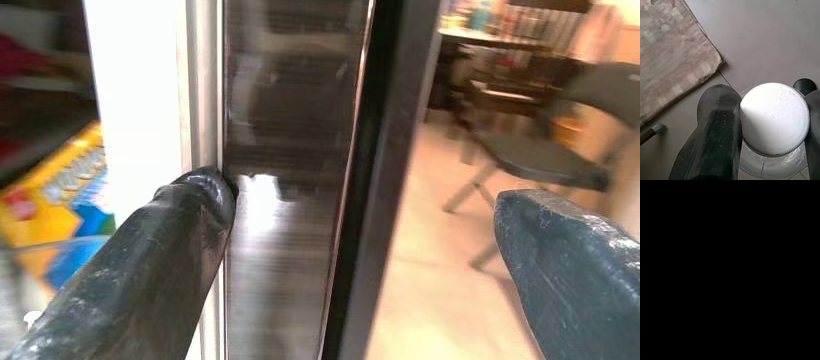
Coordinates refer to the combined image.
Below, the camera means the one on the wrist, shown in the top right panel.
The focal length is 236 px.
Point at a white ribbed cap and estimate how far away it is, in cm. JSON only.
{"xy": [775, 118], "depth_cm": 8.5}
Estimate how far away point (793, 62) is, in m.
0.643
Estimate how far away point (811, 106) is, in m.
0.089
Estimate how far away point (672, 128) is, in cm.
68.3
